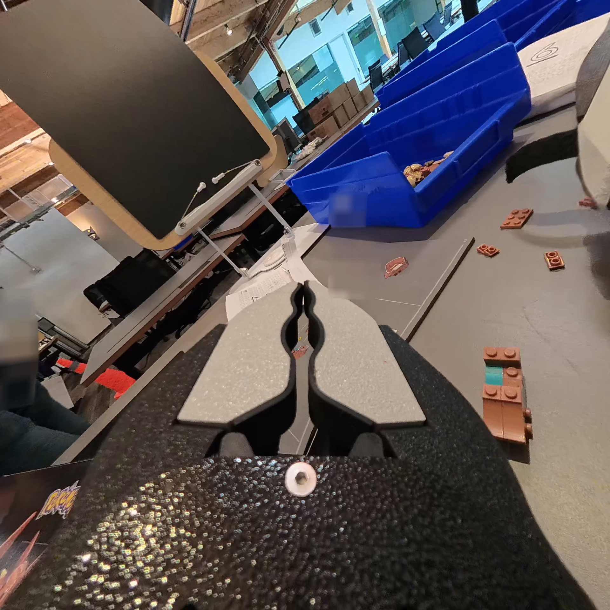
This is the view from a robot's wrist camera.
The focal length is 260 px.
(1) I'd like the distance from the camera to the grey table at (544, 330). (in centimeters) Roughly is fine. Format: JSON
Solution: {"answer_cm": 16}
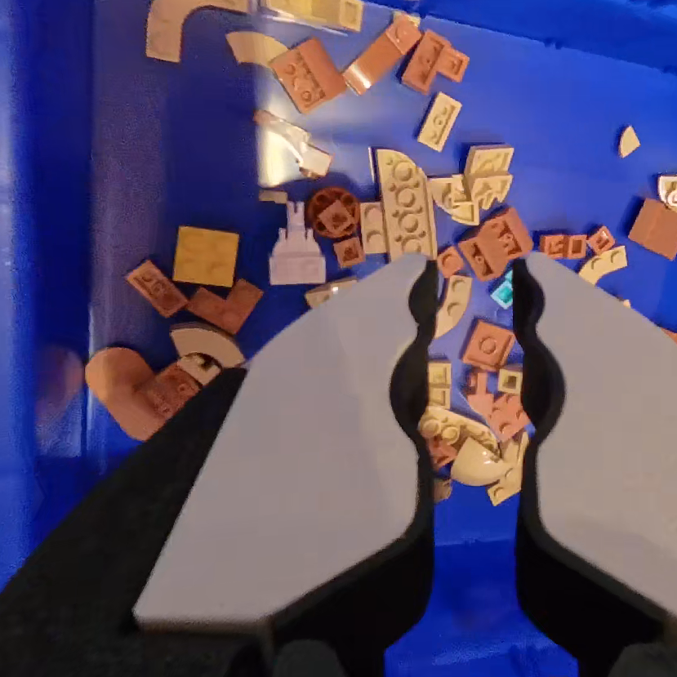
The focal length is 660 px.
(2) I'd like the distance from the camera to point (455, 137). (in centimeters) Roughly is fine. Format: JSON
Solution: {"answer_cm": 20}
